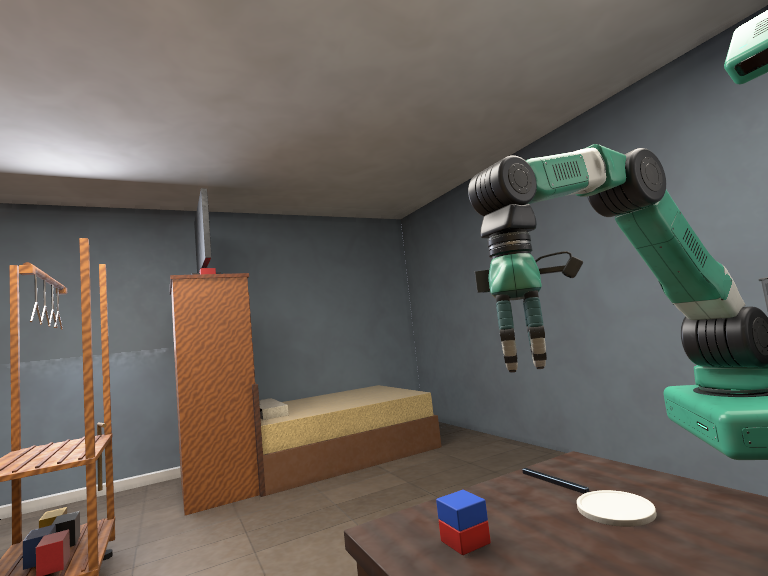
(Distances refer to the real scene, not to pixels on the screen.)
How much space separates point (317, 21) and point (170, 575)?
291.3cm

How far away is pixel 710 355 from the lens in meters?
0.811

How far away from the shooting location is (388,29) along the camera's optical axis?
2.066m

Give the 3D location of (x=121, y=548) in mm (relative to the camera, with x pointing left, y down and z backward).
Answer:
(1624, 1612, -2548)

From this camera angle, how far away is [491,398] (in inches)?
164.81

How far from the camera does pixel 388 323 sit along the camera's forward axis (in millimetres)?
5299

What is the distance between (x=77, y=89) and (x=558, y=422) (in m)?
4.050

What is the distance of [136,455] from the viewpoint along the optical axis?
3.865 metres

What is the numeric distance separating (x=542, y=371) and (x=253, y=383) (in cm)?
245.0

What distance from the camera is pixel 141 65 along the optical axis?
7.000 feet

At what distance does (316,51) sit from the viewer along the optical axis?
85.36 inches

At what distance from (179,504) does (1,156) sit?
2.834 meters

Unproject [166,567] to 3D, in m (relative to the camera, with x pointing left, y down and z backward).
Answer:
(1.194, 1.535, -2.262)

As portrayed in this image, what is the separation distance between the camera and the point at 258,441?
10.520 feet

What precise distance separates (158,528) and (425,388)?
10.600 ft

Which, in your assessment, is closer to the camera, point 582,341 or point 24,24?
point 24,24

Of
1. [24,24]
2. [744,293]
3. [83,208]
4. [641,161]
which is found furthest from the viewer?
[83,208]

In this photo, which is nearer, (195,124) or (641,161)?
(641,161)

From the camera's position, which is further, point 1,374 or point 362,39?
point 1,374

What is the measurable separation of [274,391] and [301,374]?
0.346 meters

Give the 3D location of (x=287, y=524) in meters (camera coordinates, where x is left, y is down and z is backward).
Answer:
(0.618, 1.514, -2.636)

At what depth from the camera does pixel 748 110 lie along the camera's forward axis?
2.272 m

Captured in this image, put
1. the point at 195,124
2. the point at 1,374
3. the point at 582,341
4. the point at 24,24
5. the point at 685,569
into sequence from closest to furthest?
the point at 685,569 → the point at 24,24 → the point at 195,124 → the point at 582,341 → the point at 1,374
